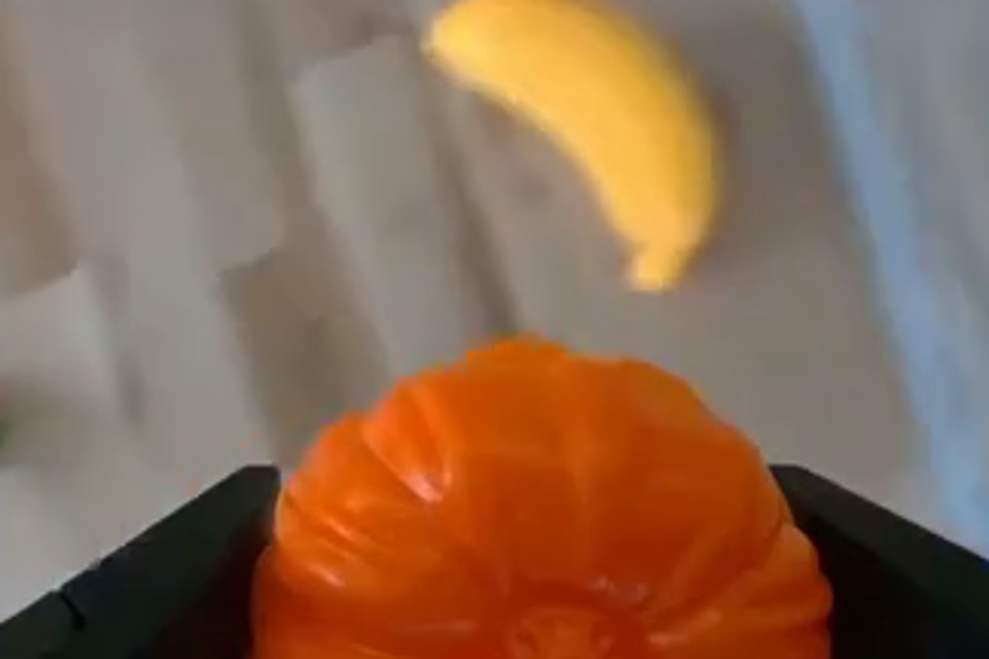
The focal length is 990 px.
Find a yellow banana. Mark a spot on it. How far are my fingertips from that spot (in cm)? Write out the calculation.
Where the fingertips would meet: at (542, 521), depth ≈ 11.0 cm
Yellow banana: at (535, 44), depth ≈ 25.5 cm
Forward = object depth - fingertip depth = 25.5 - 11.0 = 14.5 cm
Right of the fingertips ≈ 1.2 cm
Down from the fingertips ≈ -9.8 cm
Straight-line distance = sqrt(forward^2 + right^2 + down^2) = sqrt(14.5^2 + 1.2^2 + (-9.8)^2) = 17.5 cm
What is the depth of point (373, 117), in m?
0.29
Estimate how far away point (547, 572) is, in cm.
8.1
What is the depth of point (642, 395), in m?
0.09
